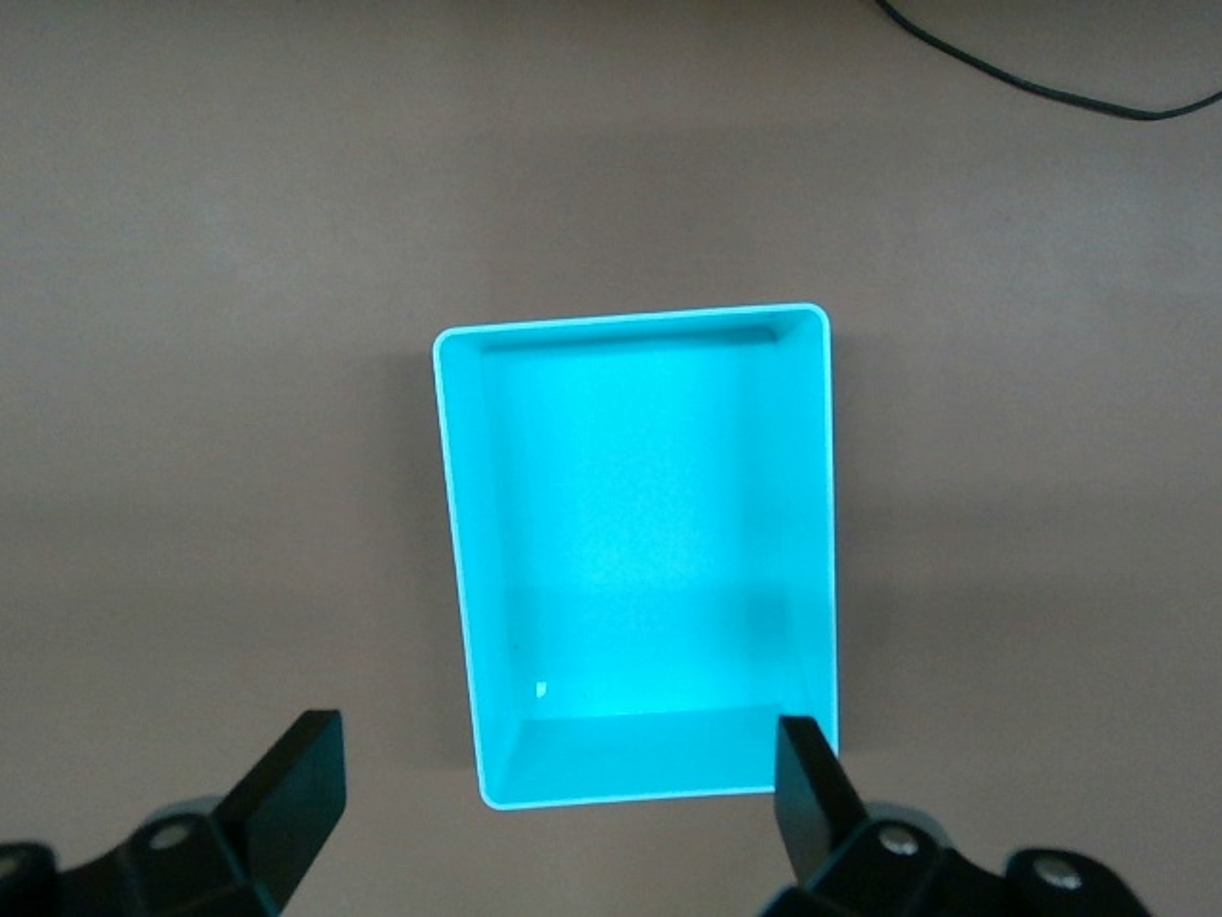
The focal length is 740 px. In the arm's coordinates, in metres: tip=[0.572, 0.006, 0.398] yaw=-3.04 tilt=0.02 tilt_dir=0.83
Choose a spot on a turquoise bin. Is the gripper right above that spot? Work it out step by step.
Turquoise bin: pixel (638, 459)
Spot straight below the gripper: (602, 473)
Gap right in the picture ≈ 0.027 m
Gap up in the picture ≈ 0.010 m
Picture right, in the arm's axes = (cos(yaw), sin(yaw)) = (cos(-3.04), sin(-3.04)) = (-0.995, -0.101)
Picture up, in the arm's axes = (-sin(yaw), cos(yaw)) = (0.101, -0.995)
Move = gap right × picture right + gap up × picture up = 0.027 × (-0.995, -0.101) + 0.010 × (0.101, -0.995) = (-0.026, -0.013) m
Goal = tip + move = (0.572, 0.006) + (-0.026, -0.013) = (0.546, -0.007) m
Distance to move = √((-0.026)² + (-0.013)²) = 0.029 m
Lined up (within 0.02 m)? 0.029 ≥ 0.02, so no
